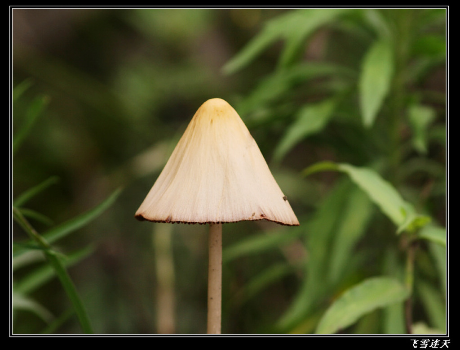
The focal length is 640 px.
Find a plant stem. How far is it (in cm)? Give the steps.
Position in the image: (57, 270)
Edges: (14, 207), (92, 332)
Size in pixels = sqrt((92 - 14)^2 + (332 - 207)^2) = 147 px
Physical size: about 3.0 cm
Depth = focal length * physical size / size in pixels = 640 * 3.0 / 147 = 13.1 cm
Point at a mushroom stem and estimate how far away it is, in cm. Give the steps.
Position in the image: (214, 279)
Edges: (214, 333), (215, 223)
Size in pixels = sqrt((215 - 214)^2 + (333 - 223)^2) = 110 px
Physical size: about 1.9 cm
Depth = focal length * physical size / size in pixels = 640 * 1.9 / 110 = 11.1 cm
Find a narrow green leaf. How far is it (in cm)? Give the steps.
Position in the image: (317, 256)
Edges: (290, 329), (342, 180)
Size in pixels = sqrt((342 - 290)^2 + (329 - 180)^2) = 158 px
Physical size: about 4.5 cm
Depth = focal length * physical size / size in pixels = 640 * 4.5 / 158 = 18.2 cm
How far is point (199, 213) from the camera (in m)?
0.106
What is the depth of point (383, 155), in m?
0.204
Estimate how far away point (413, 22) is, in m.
0.192
